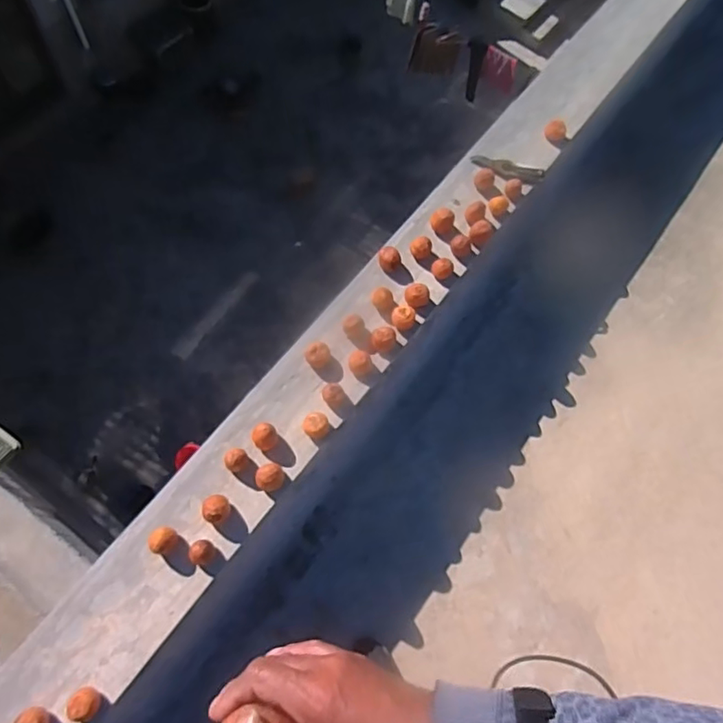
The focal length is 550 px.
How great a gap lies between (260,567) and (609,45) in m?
1.78

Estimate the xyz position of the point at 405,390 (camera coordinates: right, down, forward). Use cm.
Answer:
(12.1, 8.0, 150.1)

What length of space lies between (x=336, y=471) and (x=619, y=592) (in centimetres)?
79.2

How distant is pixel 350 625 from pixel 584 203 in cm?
147.0

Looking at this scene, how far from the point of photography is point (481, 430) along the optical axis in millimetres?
1528

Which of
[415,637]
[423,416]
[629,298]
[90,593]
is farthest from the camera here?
[629,298]

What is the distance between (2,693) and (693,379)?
184.6cm

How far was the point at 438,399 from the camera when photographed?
1.53 meters

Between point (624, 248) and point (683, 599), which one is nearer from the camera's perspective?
point (683, 599)

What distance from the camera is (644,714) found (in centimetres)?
35.3

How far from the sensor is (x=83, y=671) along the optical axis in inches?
38.54

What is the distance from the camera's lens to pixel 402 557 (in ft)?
4.62

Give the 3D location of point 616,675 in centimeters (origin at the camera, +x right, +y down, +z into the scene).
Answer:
(61.6, 75.9, 132.7)

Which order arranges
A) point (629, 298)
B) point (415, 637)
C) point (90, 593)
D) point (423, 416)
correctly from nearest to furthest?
point (90, 593), point (415, 637), point (423, 416), point (629, 298)

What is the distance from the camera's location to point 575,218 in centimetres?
179.3

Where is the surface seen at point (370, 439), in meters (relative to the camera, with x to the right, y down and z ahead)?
(0.025, 0.207, 1.455)

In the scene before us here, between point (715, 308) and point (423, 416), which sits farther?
point (715, 308)

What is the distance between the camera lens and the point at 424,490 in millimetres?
1457

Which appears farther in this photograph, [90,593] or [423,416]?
[423,416]

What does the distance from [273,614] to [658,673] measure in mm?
949

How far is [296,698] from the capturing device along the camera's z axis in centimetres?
36.5

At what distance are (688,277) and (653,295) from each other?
0.14m

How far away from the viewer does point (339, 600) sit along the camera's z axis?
1.35m
